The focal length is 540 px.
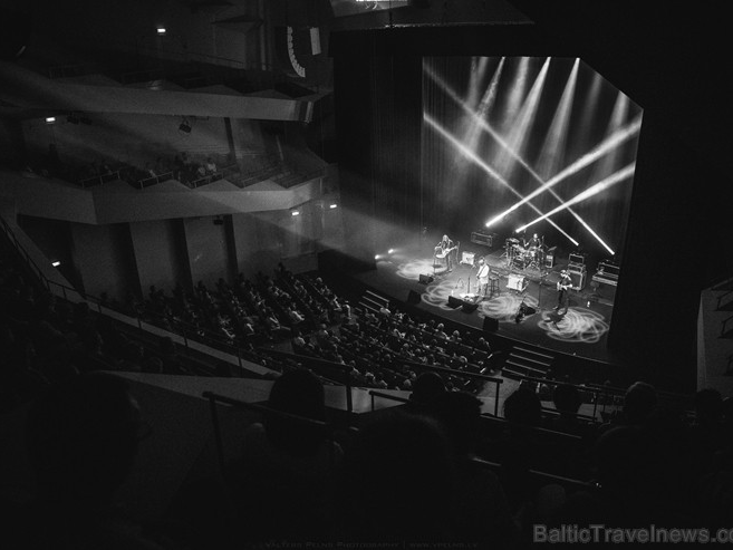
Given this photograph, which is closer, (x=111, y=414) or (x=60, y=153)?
(x=111, y=414)

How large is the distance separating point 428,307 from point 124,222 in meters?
9.30

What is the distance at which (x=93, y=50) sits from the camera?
15459 mm

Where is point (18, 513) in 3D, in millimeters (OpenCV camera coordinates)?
(-949, 651, 1481)

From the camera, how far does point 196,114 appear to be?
1547 centimetres

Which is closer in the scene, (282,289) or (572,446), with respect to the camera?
(572,446)

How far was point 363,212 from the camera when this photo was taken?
17549 mm

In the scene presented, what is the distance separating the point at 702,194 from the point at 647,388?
25.4 ft

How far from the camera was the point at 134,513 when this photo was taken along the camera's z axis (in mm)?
2873

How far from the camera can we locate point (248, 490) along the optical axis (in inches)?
82.5

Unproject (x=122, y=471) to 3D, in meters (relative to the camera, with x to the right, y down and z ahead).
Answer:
(-0.69, 0.56, 1.54)

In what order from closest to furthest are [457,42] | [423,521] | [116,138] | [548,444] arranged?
[423,521] < [548,444] < [457,42] < [116,138]

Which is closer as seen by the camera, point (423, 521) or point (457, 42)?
point (423, 521)

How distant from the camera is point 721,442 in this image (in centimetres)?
360

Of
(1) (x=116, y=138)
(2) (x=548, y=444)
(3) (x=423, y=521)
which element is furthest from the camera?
(1) (x=116, y=138)

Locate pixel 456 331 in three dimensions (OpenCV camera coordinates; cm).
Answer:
(217, 136, 1289)

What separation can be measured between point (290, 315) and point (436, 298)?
426 centimetres

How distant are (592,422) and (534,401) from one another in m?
2.13

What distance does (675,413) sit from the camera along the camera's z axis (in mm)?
3182

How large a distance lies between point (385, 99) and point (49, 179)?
9409 mm

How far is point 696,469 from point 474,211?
16574 millimetres

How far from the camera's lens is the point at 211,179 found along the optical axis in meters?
16.4

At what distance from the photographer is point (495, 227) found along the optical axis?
1890 centimetres
